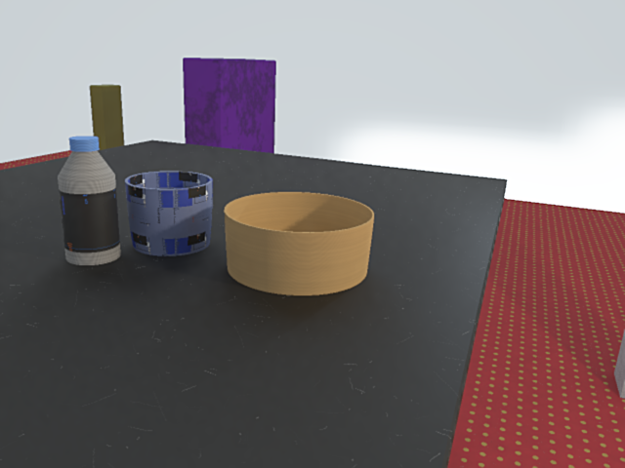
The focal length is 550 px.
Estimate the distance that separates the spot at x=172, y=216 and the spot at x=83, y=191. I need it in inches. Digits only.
4
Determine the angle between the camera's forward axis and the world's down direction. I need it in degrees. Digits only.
72
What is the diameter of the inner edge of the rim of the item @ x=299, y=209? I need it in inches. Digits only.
7
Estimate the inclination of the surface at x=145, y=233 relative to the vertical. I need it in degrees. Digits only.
4
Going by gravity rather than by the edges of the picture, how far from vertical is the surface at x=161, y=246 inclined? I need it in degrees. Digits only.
5
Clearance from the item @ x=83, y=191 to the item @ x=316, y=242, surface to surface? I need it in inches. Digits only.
5
